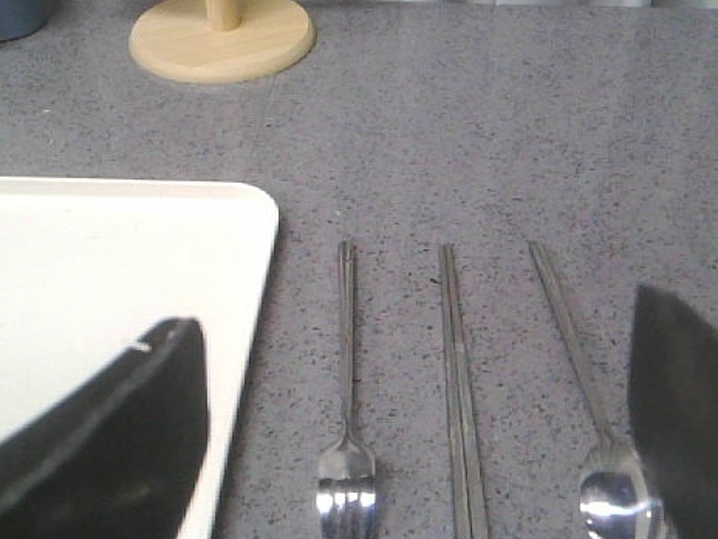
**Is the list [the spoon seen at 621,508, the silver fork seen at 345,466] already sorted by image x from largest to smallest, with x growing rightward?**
yes

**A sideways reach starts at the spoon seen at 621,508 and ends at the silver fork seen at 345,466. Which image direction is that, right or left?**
left

